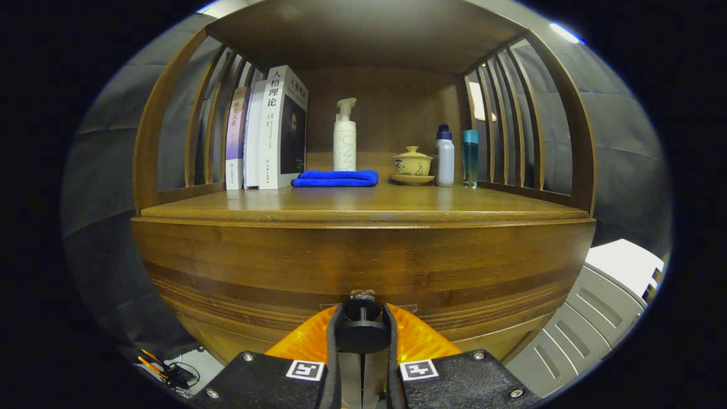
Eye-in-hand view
Please tell me whether the dark round drawer knob seen at (361, 331) or the lidded tea bowl seen at (413, 165) is farther from the camera. Answer in a sentence.
The lidded tea bowl is farther.

Say whether the white pump bottle seen at (344, 136) sits closer to the lens than the surface at (272, 132) does.
no

What's the z-distance of the folded blue cloth seen at (336, 178) from the camera (cm)? Tell me briefly.
About 34.4 cm.

The surface at (227, 168) is how far from the camera (cm)? Tell me briefly.
Maybe 33.1 cm.

Not the pixel distance, the real one: how far is the folded blue cloth seen at (336, 178) from the dark round drawer knob seen at (361, 331) (cm)? Tell me briefly.
Somewhere around 28.1 cm.

ok so the surface at (501, 149) and the surface at (304, 254), which one is further away from the camera in this shot
Answer in a sentence.
The surface at (501, 149) is further.

Give the depth of the surface at (434, 161) relative to the camera. Use cm. Tell me briefly.
40.0 cm or so.

